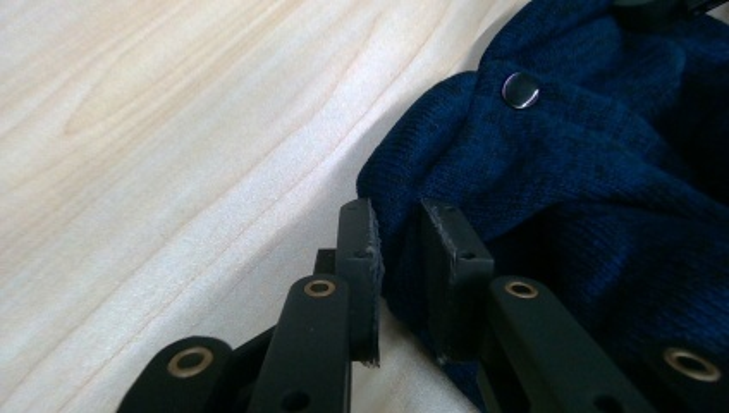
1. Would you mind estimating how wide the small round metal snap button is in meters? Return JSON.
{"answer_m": 0.011}
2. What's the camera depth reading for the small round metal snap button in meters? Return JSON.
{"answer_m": 0.113}
